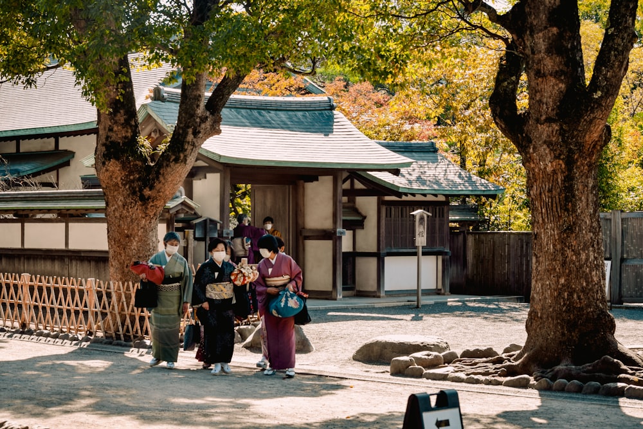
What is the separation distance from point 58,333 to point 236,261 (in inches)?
186

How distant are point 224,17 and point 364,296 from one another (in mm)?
10872

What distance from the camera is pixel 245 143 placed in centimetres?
1931

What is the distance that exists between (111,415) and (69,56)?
605 cm

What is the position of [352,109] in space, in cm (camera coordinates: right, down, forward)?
(104, -348, 2916)

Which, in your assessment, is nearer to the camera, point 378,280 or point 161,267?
point 161,267

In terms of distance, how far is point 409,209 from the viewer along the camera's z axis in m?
22.0

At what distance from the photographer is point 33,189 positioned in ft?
72.3

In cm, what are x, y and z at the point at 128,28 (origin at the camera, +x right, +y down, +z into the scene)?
(-255, -246, 1162)

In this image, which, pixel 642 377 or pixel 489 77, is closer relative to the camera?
pixel 642 377

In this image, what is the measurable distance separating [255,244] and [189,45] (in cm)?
587

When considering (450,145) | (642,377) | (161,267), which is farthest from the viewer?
(450,145)

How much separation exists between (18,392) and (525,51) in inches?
256

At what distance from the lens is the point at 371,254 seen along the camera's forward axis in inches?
840

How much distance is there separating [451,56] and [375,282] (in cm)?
981

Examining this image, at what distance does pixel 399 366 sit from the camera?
1026 centimetres

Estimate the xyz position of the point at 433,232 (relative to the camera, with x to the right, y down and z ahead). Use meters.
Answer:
(2.83, 0.46, 22.30)

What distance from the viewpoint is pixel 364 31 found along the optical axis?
12164 millimetres

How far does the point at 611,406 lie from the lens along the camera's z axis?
8.11m

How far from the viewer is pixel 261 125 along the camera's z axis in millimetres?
20641

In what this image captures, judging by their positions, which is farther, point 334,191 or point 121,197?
point 334,191

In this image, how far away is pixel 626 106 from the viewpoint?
34188 mm

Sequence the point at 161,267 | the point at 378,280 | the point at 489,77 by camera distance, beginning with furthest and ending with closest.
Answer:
the point at 489,77
the point at 378,280
the point at 161,267
